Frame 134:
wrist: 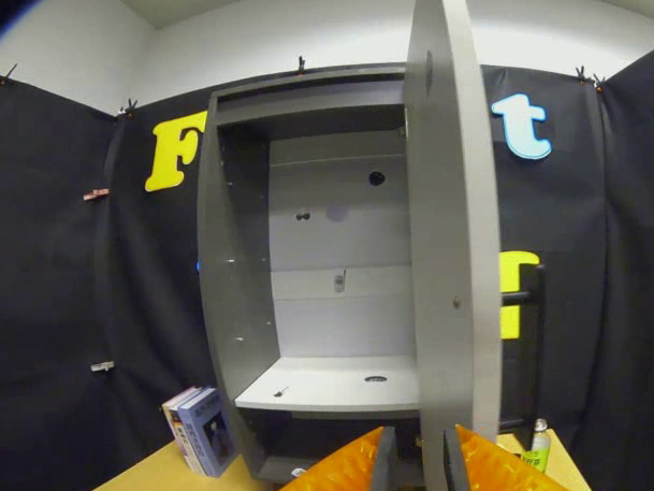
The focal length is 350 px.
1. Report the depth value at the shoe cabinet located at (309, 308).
Roughly 82.0 centimetres
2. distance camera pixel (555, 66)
Roughly 91.2 centimetres
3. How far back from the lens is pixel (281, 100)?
Roughly 57.9 centimetres
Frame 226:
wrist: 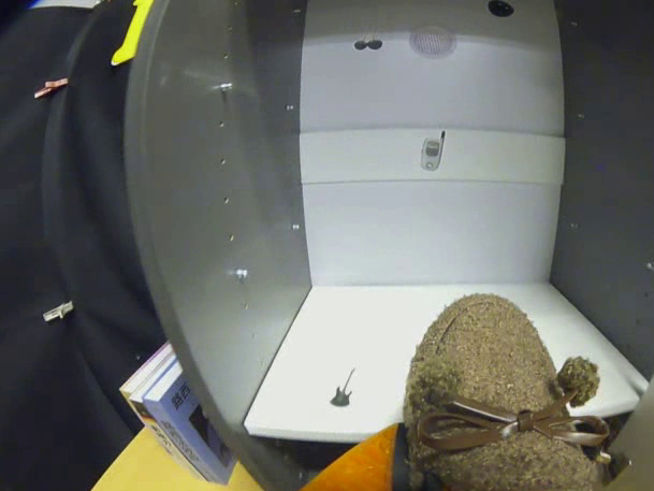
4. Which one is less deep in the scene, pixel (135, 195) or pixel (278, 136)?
Pixel (135, 195)
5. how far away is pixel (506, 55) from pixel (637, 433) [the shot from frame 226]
Roughly 52.7 centimetres
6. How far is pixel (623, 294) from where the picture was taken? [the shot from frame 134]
Roughly 76.6 centimetres
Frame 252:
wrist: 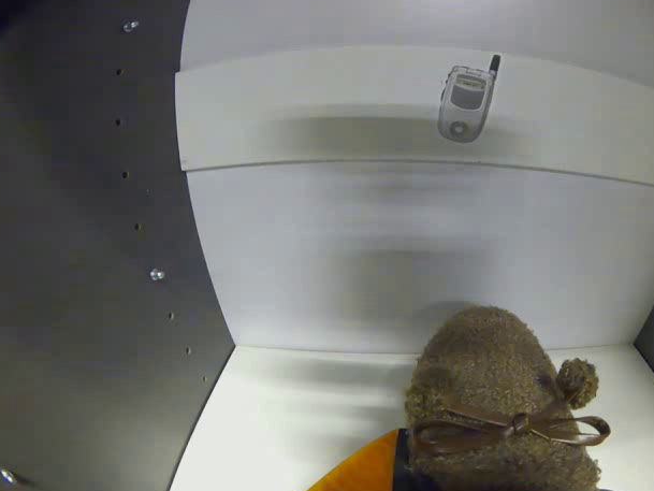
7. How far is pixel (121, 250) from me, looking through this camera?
Roughly 15.8 centimetres
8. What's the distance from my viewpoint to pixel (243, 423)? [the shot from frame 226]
Roughly 22.2 centimetres
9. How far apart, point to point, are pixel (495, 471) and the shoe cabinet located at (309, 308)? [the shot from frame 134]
Roughly 75.1 centimetres
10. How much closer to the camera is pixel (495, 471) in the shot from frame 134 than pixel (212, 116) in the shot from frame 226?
14.6 centimetres
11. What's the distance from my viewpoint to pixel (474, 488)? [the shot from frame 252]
Roughly 7.0 centimetres
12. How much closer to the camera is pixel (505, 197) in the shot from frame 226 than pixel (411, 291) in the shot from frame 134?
36.3 centimetres
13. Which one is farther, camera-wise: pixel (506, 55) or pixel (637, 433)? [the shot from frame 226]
Pixel (506, 55)
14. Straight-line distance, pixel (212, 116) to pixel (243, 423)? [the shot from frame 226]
Roughly 24.7 centimetres
